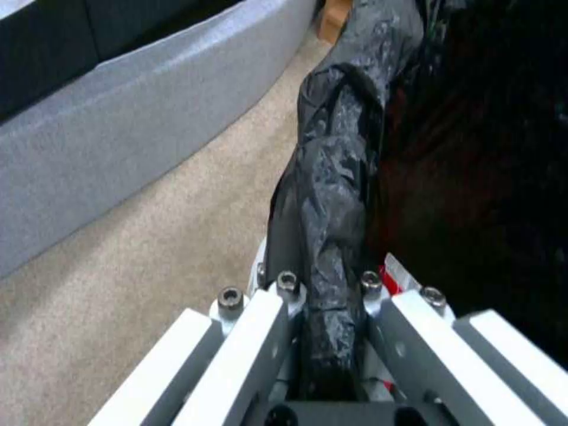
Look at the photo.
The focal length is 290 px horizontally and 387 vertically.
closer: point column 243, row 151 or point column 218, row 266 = point column 218, row 266
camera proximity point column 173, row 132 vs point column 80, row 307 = point column 80, row 307
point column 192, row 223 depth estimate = 20.9in
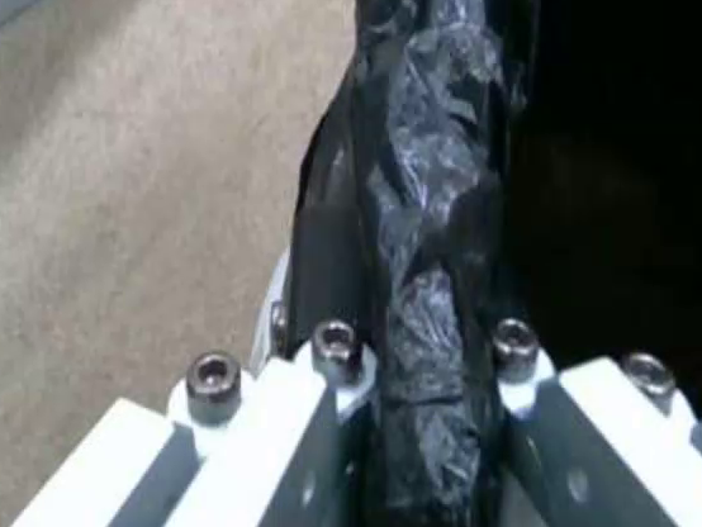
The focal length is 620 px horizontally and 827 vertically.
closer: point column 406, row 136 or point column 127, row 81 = point column 406, row 136
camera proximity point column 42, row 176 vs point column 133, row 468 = point column 133, row 468
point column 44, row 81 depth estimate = 20.0in
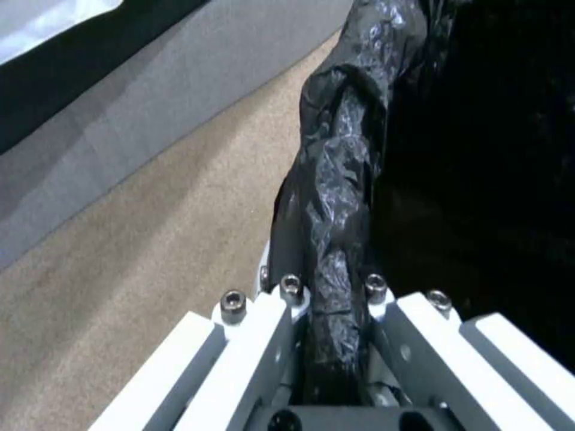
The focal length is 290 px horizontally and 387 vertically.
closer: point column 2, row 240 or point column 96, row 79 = point column 96, row 79
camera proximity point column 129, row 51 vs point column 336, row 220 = point column 336, row 220
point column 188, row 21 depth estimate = 17.0in
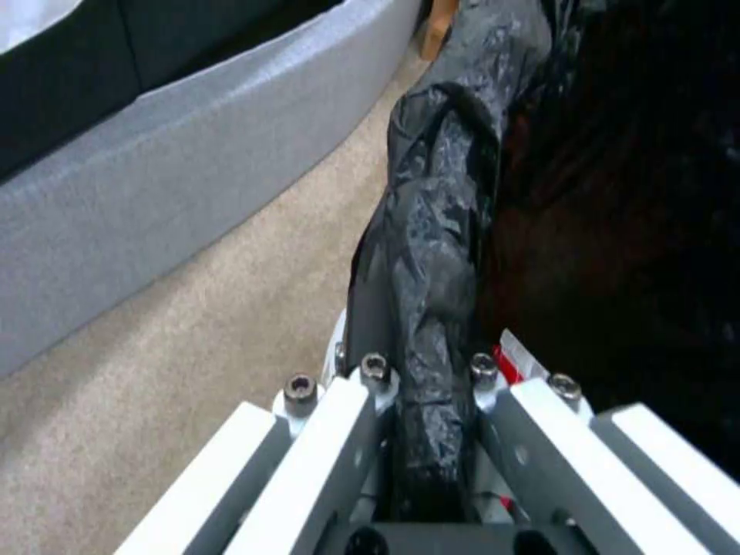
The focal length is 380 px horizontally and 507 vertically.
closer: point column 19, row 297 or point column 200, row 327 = point column 19, row 297
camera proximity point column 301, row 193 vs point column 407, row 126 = point column 407, row 126
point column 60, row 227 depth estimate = 14.9in
